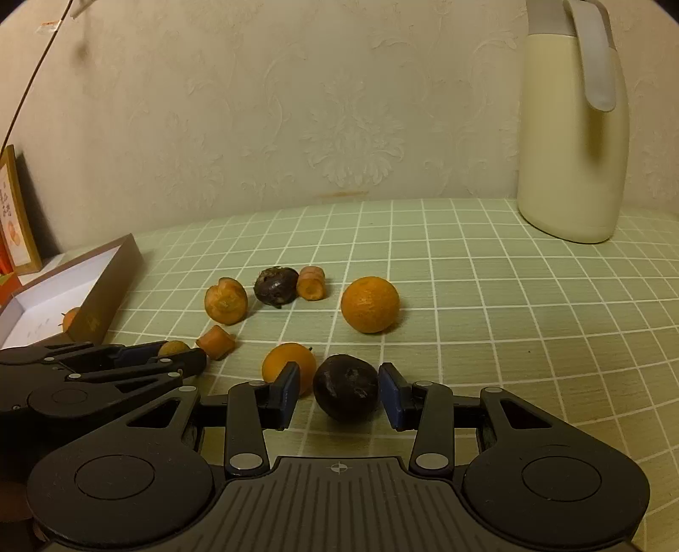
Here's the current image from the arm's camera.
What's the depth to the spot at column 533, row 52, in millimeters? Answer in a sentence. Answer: The camera sees the spot at column 533, row 52 at a depth of 199 millimeters.
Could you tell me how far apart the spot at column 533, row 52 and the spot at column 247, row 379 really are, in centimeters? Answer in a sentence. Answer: The segment joining the spot at column 533, row 52 and the spot at column 247, row 379 has a length of 38.4 centimeters.
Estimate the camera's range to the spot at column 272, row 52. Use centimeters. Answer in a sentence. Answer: The spot at column 272, row 52 lies at roughly 31.1 centimeters from the camera.
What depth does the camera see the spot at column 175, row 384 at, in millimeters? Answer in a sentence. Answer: The distance from the camera to the spot at column 175, row 384 is 140 millimeters.
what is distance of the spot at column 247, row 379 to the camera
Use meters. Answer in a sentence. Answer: In this image, the depth of the spot at column 247, row 379 is roughly 0.202 meters.
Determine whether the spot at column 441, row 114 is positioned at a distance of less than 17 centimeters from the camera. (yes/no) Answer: no
